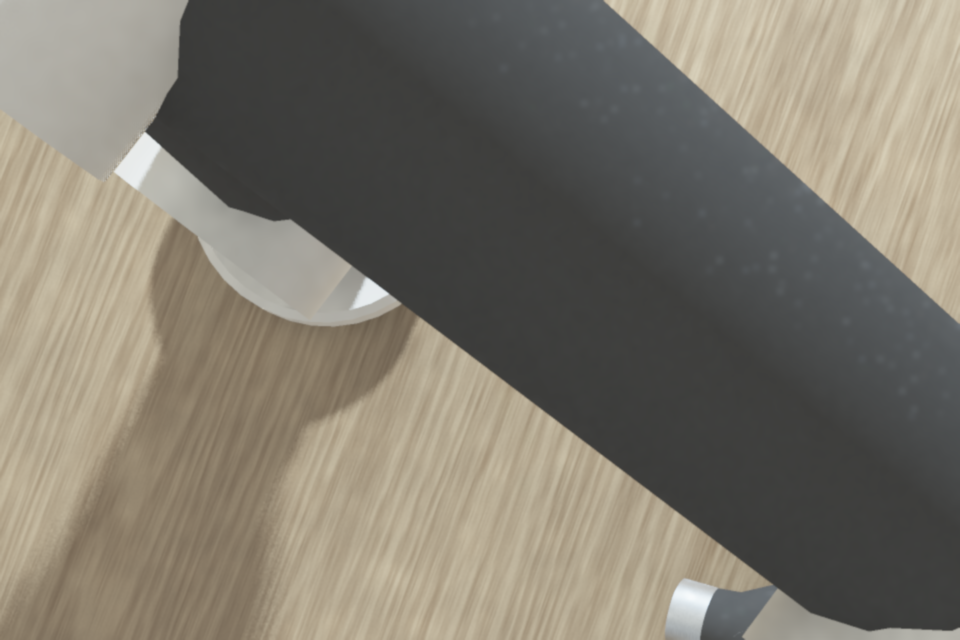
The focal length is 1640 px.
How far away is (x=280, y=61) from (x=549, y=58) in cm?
4.9

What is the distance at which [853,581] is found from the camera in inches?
13.76

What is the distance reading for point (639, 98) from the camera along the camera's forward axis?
1.001 ft

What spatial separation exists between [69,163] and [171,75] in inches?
20.59

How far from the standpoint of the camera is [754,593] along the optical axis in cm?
70.7

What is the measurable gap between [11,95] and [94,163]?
0.026 meters

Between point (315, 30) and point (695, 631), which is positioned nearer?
point (315, 30)

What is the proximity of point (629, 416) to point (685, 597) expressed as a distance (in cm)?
40.7

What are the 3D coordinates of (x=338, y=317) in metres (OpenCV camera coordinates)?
(-0.064, -0.001, 0.747)

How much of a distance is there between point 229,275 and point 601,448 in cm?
42.8

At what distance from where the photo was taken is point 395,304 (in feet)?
2.501

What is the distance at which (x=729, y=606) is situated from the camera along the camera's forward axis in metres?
0.707

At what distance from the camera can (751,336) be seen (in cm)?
31.6

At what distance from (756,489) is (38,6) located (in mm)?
170

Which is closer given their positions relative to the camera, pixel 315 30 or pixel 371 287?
pixel 315 30

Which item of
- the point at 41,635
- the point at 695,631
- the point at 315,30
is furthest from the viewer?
the point at 41,635

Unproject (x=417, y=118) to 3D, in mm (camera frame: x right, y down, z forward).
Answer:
(-11, -35, 286)

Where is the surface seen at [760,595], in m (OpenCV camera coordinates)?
(0.120, 0.118, 0.703)

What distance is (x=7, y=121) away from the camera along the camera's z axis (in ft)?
2.580

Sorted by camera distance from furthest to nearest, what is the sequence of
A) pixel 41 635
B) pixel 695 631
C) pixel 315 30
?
pixel 41 635, pixel 695 631, pixel 315 30

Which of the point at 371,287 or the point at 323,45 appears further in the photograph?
the point at 371,287

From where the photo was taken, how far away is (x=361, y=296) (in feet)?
2.445

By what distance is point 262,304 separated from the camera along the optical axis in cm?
74.7
